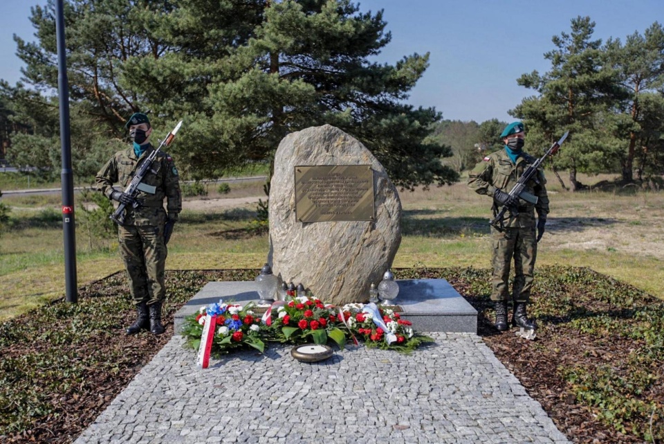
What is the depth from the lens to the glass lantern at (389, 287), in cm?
585.5
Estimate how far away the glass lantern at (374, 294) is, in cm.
602.7
